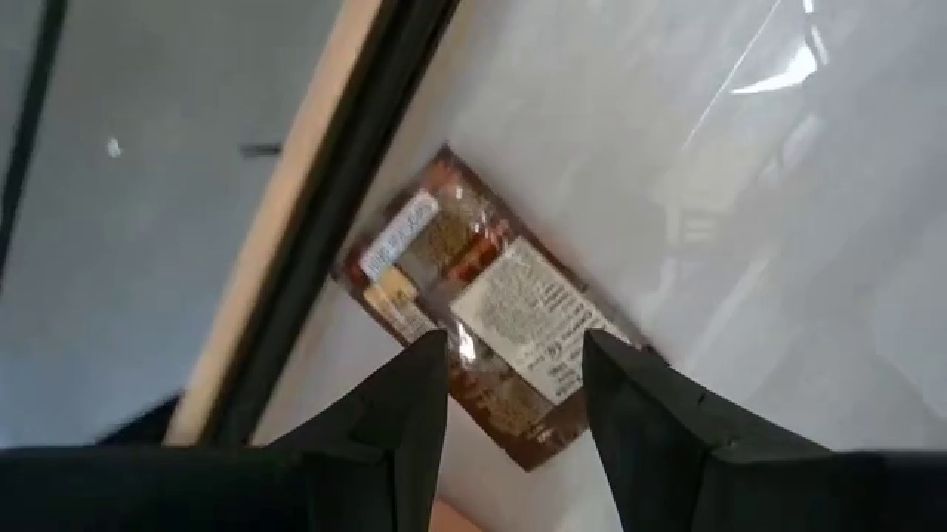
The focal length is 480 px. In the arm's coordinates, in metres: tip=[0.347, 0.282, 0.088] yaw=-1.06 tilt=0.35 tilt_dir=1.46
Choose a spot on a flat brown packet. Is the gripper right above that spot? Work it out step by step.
Flat brown packet: pixel (496, 302)
Where the gripper would land: (562, 289)
Offset right in the picture: about -0.025 m
Offset up in the picture: about -0.006 m
Picture right, in the arm's axes = (cos(yaw), sin(yaw)) = (cos(-1.06), sin(-1.06)) = (0.489, -0.872)
Picture up, in the arm's axes = (-sin(yaw), cos(yaw)) = (0.872, 0.489)
Move = offset right * picture right + offset up * picture up = -0.025 * (0.489, -0.872) + (-0.006) * (0.872, 0.489) = (-0.017, 0.019) m
Goal = tip + move = (0.347, 0.282) + (-0.017, 0.019) = (0.330, 0.301) m
Length of the move = sqrt((-0.017)^2 + 0.019^2) = 0.025 m
Lined up (within 0.02 m)? 0.025 >= 0.02, so no
